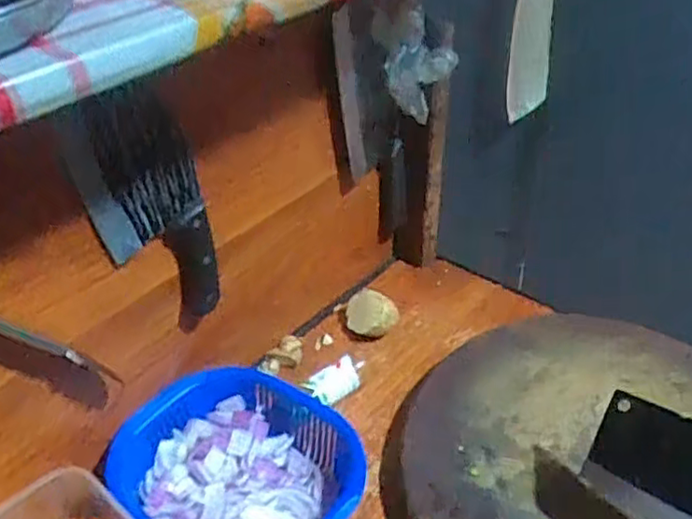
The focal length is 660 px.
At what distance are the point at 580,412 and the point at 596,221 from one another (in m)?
0.488

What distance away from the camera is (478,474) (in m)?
0.581

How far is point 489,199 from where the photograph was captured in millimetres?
1038

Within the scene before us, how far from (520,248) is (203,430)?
2.355ft

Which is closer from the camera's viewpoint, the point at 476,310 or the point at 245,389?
the point at 245,389

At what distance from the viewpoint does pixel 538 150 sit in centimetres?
89.6

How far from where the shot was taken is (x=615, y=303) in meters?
1.248

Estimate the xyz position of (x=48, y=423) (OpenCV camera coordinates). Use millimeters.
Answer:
(-256, 141, 578)

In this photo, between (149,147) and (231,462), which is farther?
(231,462)

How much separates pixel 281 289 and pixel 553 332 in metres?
0.307

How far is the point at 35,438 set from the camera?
22.09 inches

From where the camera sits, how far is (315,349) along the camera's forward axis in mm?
783

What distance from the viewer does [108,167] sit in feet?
1.659

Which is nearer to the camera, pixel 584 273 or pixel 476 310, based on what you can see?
pixel 476 310

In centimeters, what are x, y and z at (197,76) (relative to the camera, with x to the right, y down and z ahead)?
(-10.2, -12.6, 45.7)

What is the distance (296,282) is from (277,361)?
93 millimetres

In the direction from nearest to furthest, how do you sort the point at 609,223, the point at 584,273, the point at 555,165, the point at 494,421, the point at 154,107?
the point at 154,107, the point at 494,421, the point at 555,165, the point at 609,223, the point at 584,273

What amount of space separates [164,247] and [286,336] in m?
0.241

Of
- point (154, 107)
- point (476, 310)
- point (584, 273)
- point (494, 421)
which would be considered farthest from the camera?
point (584, 273)

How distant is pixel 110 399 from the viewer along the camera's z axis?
1.962ft

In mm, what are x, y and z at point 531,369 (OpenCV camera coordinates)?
(192, 113, 673)

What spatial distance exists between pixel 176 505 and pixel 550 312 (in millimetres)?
477

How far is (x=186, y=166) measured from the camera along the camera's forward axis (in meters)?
0.537
